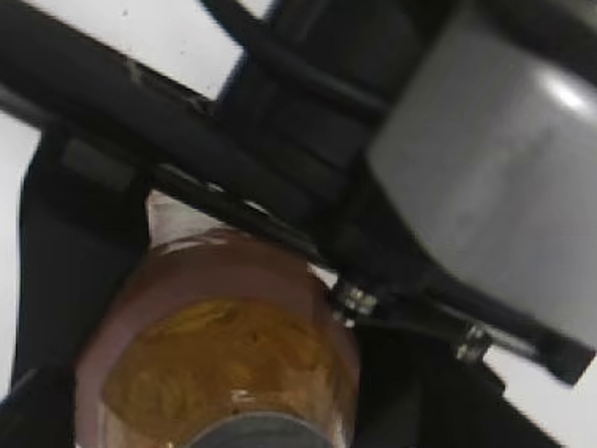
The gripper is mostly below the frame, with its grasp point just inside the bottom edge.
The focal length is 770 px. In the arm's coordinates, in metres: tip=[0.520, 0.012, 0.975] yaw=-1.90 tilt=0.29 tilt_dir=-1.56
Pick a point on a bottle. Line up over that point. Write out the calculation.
Bottle: at (219, 368)
Where the gripper would land: (253, 426)
Offset right in the image ≈ -0.002 m
Offset up in the image ≈ 0.003 m
Image right, in the arm's axes = (cos(yaw), sin(yaw)) = (cos(-1.90), sin(-1.90)) = (-0.323, -0.946)
Image up, in the arm's axes = (-sin(yaw), cos(yaw)) = (0.946, -0.323)
Move = offset right × image right + offset up × image up = -0.002 × (-0.323, -0.946) + 0.003 × (0.946, -0.323) = (0.003, 0.001) m
Target = tip + move = (0.520, 0.012) + (0.003, 0.001) = (0.523, 0.013) m
Length of the move = √(0.003² + 0.001²) = 0.003 m
Already lined up (within 0.02 m)? 0.003 < 0.02, so yes
